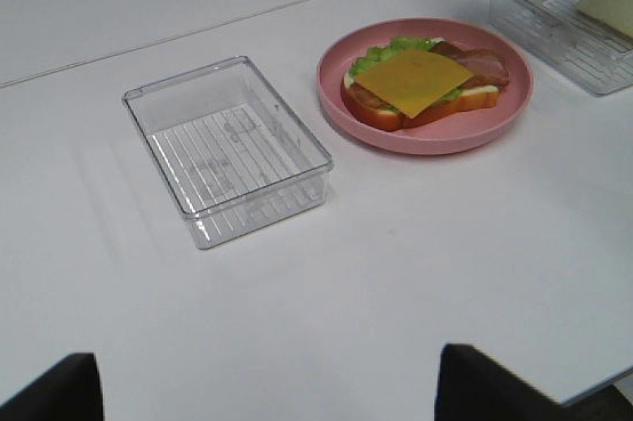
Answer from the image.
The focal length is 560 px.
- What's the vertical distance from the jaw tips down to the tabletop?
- approx. 25 centimeters
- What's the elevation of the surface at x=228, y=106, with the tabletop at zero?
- approx. 0 centimeters
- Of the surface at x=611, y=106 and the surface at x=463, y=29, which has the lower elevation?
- the surface at x=611, y=106
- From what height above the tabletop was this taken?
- approx. 36 centimeters
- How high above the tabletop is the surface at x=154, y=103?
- approx. 3 centimeters
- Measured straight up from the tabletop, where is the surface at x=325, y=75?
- approx. 2 centimeters
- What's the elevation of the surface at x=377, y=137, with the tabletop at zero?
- approx. 2 centimeters
